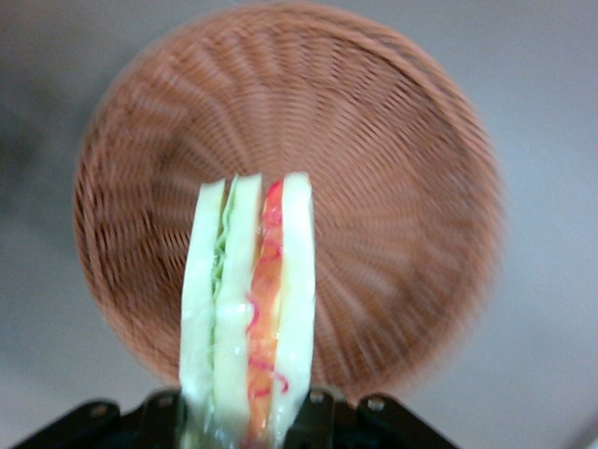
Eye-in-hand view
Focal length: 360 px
Query: Find the depth of the spot at pixel [333, 95].
Result: ~26.7 centimetres
Query: depth of the round reddish-brown wicker basket seen at [393, 187]
Result: ~28.4 centimetres
Query: The sandwich seen at [249, 308]: more than 8 centimetres from the lens or not?
Result: Yes
Query: Not the pixel distance, the real one: how far is the spot at pixel [333, 95] from the spot at pixel [250, 65]?
Result: ~6.3 centimetres
Query: Nearer to camera: the spot at pixel [554, 427], or the spot at pixel [217, 353]?
Result: The spot at pixel [217, 353]
Query: please estimate depth for the spot at pixel [250, 65]
Result: ~25.5 centimetres
Query: Distance of the sandwich seen at [249, 308] relative to the round reddish-brown wicker basket seen at [393, 187]?
Result: ~19.7 centimetres
Query: The spot at pixel [328, 41] and the spot at pixel [325, 268]: which is further from the camera?
Result: The spot at pixel [325, 268]
